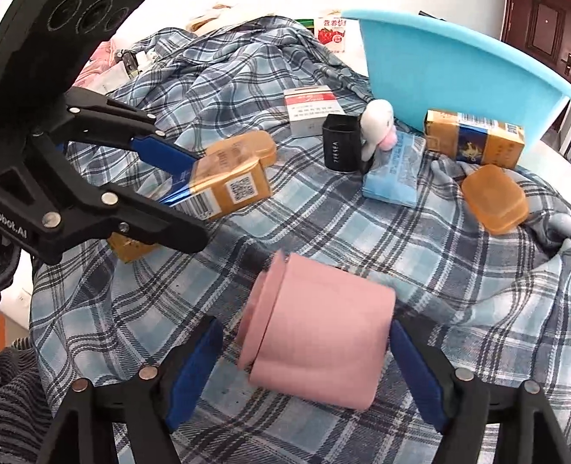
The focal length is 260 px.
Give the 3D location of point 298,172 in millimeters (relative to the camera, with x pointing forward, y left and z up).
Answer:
(213, -11, 49)

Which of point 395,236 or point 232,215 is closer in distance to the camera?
point 395,236

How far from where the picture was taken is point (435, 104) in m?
0.18

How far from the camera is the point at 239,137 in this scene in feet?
0.76

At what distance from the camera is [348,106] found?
0.979 feet

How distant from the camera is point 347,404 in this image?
0.09 metres

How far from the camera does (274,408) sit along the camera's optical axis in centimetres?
10.7

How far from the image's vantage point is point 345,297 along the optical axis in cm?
10.8

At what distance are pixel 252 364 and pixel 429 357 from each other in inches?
2.78

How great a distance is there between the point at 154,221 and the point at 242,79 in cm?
26.7

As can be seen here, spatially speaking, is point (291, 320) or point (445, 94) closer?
point (291, 320)

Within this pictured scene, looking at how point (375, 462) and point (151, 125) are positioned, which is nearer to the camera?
point (375, 462)

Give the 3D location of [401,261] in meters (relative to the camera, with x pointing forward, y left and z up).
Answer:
(0.153, -0.073, -0.018)

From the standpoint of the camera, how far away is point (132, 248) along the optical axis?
0.11m

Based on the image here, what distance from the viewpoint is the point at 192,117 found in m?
0.29

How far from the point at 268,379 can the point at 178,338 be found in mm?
67

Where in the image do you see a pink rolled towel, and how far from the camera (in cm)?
(323,340), 9.9 cm

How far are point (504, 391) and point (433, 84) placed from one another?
219 mm
